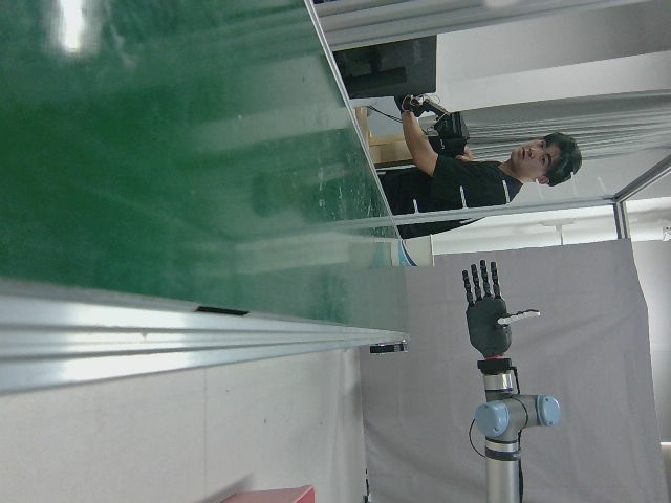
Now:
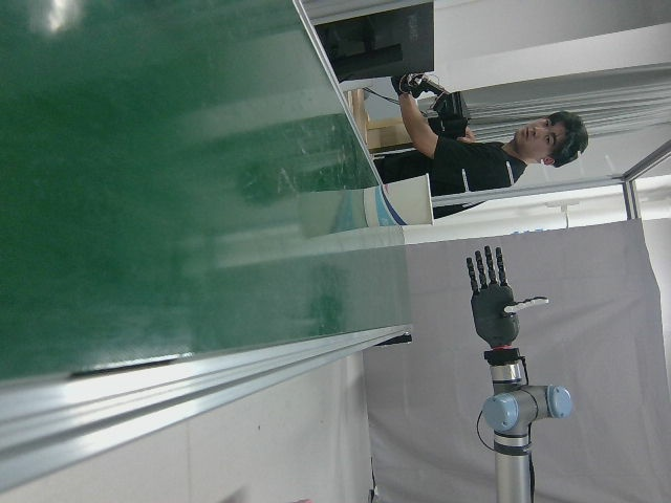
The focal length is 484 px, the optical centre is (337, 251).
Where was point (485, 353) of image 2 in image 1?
[479, 363]
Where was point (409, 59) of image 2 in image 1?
[412, 81]
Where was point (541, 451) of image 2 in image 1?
[531, 461]
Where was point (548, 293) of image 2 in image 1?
[540, 307]
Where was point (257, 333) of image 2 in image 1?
[293, 309]
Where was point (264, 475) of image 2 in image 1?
[268, 466]
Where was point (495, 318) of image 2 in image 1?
[488, 329]
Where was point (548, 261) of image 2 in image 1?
[541, 277]
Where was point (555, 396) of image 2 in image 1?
[544, 405]
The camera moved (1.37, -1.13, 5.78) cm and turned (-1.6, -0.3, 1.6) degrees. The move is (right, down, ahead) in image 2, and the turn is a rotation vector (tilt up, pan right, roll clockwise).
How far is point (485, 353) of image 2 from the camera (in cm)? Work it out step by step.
Match in image 1: (479, 363)
Lens distortion: small
Without the rotation = (479, 363) rotated by (1.6, 0.3, -1.6) degrees = (484, 345)
Parallax in y = 345 - 353 = -8 px, too small to triangulate
Depth ≈ 124.8 cm
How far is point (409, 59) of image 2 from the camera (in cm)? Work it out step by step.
Match in image 1: (412, 81)
Lens distortion: small
Without the rotation = (412, 81) rotated by (1.6, 0.3, -1.6) degrees = (410, 63)
Parallax in y = 63 - 59 = 4 px, too small to triangulate
Depth ≈ 124.7 cm
